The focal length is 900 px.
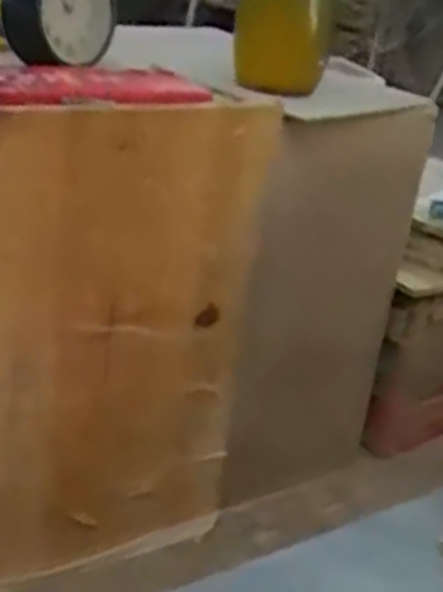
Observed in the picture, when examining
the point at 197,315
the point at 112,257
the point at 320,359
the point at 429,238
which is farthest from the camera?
the point at 429,238

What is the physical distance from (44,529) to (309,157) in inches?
13.39

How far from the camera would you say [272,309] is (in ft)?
2.417

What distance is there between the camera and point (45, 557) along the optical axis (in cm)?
67.5

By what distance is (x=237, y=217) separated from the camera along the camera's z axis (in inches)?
25.18

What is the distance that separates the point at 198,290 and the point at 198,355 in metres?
0.055

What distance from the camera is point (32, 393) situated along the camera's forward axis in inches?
24.09

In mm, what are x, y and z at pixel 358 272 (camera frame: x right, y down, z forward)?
(116, -20, 770)

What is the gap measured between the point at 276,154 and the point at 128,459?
25.2cm

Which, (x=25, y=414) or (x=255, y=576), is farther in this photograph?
(x=255, y=576)

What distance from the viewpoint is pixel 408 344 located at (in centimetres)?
87.5

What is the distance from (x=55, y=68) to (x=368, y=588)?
473mm

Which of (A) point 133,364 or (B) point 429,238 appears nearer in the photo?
(A) point 133,364

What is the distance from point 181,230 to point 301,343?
20.4cm

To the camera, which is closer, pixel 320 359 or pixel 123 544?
pixel 123 544

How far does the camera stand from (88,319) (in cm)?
60.4

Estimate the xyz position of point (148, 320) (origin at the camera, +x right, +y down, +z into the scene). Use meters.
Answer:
(-0.051, 0.017, 0.628)

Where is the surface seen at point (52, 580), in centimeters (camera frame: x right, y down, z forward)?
(-12.9, 21.5, 68.5)

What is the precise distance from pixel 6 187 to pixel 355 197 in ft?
1.006

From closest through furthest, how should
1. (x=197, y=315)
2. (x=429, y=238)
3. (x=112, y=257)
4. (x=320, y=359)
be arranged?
(x=112, y=257) → (x=197, y=315) → (x=320, y=359) → (x=429, y=238)

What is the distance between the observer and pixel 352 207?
2.395ft

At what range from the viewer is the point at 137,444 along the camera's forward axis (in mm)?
674

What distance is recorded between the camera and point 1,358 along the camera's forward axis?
590mm
